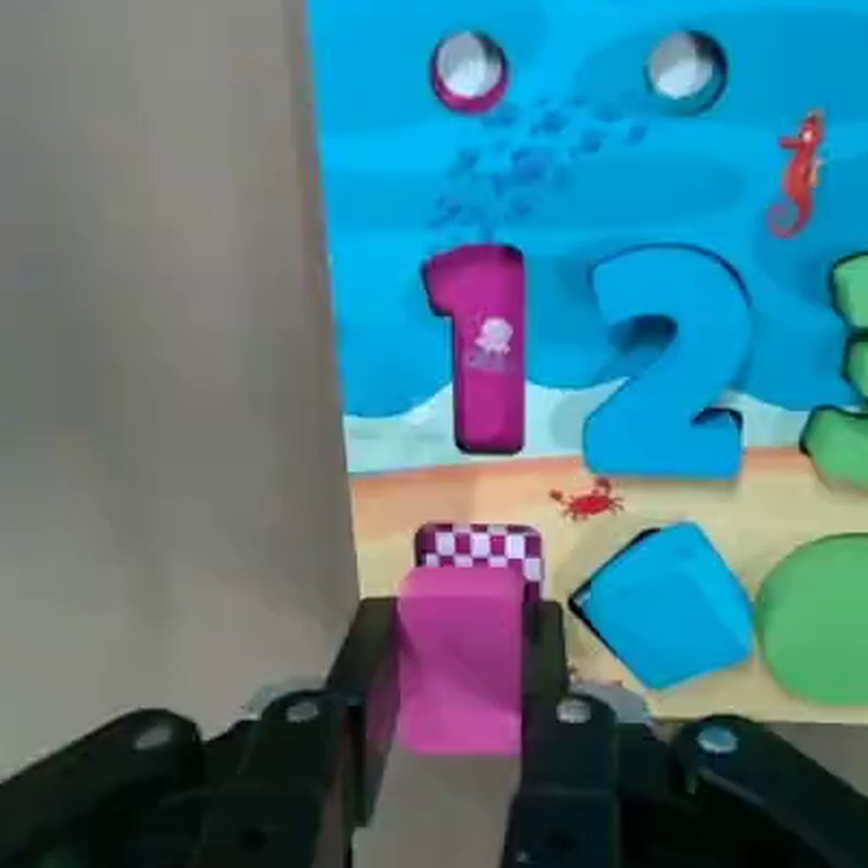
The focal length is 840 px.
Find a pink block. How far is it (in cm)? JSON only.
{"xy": [457, 613], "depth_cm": 14.2}
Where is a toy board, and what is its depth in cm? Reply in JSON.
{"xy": [760, 169], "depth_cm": 12.9}
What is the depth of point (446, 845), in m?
0.193
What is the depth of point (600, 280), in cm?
13.4
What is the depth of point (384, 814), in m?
0.189
